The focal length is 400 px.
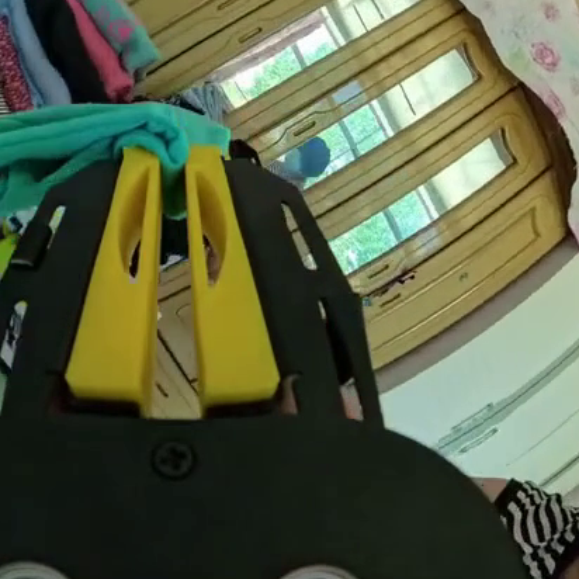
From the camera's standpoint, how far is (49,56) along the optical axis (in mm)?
1178

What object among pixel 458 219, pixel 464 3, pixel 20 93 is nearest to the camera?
pixel 20 93

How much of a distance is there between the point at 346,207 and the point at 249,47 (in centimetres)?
100.6

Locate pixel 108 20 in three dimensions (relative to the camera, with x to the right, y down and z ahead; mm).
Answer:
(-703, -1078, 1234)

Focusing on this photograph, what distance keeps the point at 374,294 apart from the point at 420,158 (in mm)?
800

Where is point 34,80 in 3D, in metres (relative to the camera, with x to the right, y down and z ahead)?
(-0.964, -0.766, 1.148)

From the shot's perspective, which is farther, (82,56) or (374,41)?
(374,41)

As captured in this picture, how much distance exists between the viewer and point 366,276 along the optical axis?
2323 mm

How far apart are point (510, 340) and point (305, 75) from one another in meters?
2.113

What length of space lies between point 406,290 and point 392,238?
1.071 ft

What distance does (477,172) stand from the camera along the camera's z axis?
2.226 m

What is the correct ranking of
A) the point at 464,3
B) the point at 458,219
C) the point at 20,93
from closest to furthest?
the point at 20,93
the point at 464,3
the point at 458,219

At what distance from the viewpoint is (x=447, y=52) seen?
6.296ft

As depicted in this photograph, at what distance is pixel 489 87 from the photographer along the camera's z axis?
2.017 meters

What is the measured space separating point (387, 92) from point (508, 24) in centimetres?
83.1

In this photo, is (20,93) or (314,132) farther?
(314,132)

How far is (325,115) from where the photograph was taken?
6.516ft

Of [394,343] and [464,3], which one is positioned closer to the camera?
[464,3]

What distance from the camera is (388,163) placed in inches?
83.54

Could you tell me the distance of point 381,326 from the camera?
8.023ft

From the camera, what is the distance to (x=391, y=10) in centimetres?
180.5

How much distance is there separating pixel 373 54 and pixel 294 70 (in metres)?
0.446

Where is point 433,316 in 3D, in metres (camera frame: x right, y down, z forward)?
(0.896, 0.203, 2.501)
